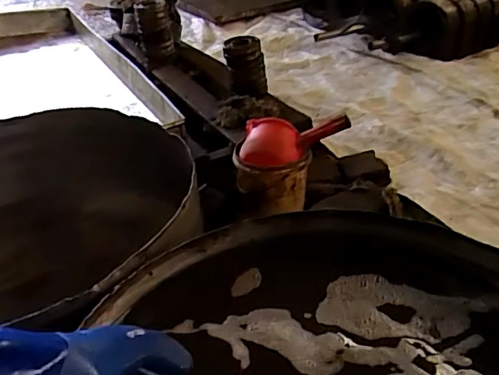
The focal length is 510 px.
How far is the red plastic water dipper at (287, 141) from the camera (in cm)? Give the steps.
Edge pixels: (245, 131), (350, 127)
Physical span ~ 23.4 cm
Span in the image = sqrt((350 - 245)**2 + (131 - 127)**2) = 105 px
Distance from the camera = focal length * physical span / span in the image = 510 * 23.4 / 105 = 113.7 cm
